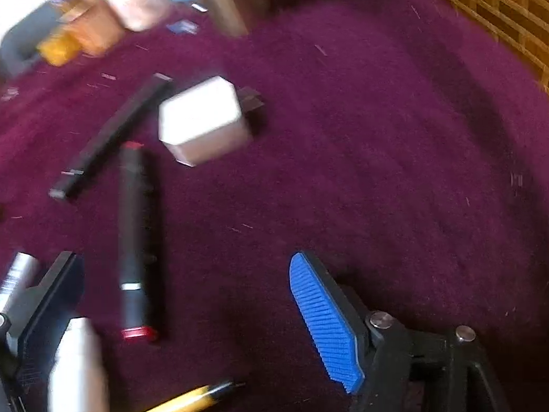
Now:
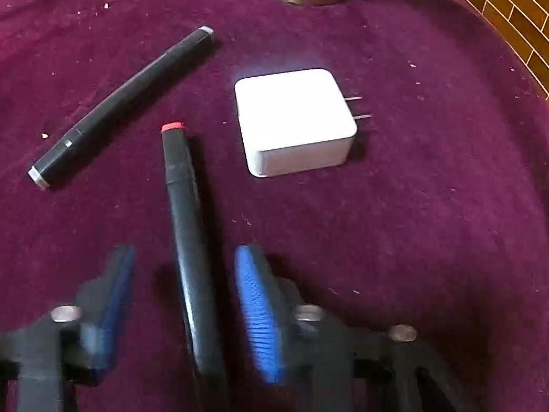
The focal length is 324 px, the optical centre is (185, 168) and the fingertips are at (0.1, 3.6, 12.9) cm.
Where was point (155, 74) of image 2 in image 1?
[128, 116]
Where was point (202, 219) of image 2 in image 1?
[146, 202]
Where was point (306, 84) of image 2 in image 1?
[207, 92]
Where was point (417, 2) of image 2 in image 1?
out of view
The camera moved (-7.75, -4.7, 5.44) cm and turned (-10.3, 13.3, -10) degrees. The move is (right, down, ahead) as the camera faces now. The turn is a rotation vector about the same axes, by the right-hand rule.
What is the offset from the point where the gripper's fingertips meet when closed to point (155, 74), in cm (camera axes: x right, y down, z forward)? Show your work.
Match in image 1: (128, 116)
Lens distortion: small
With the camera's turn undone = (128, 116) rotated by (10.3, -13.3, 10) degrees = (58, 30)
Shift in x = 58 - 155 = -97 px
Pixels from centre = 58 - 185 = -127 px
Depth = (focal length * move right - pixels from centre * move ahead) / shift = (324 * (-7.75) - (-127) * 5.44) / (-97) = (-2511 - (-690.88)) / (-97) = -1820.12 / (-97) = 18.8 cm
Right of the camera ≈ -1.8 cm
Down from the camera ≈ -5.6 cm
Offset = (right, down, depth) - fingertips = (-1.8, -5.6, 18.8) - (0.1, 3.6, 12.9) = (-1.9, -9.2, 5.9) cm
Between the fingers? no
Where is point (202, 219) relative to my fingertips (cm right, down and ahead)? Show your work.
Match in image 1: (146, 202)
Lens distortion: small
With the camera's turn undone = (146, 202) rotated by (10.3, -13.3, 10) degrees = (66, 129)
Shift in x = 66 - 202 = -136 px
Pixels from centre = 66 - 185 = -119 px
Depth = (focal length * move right - pixels from centre * move ahead) / shift = (324 * (-7.75) - (-119) * 5.44) / (-136) = (-2511 - (-647.36)) / (-136) = -1863.64 / (-136) = 13.7 cm
Right of the camera = (x - centre x) * depth / focal length = (202 - 185) * 13.7 / 324 = 0.7 cm
Down from the camera = (y - centre y) * depth / focal length = (219 - 168) * 13.7 / 324 = 2.2 cm
Offset = (right, down, depth) - fingertips = (0.7, 2.2, 13.7) - (0.1, 3.6, 12.9) = (0.6, -1.4, 0.8) cm
Between the fingers? maybe
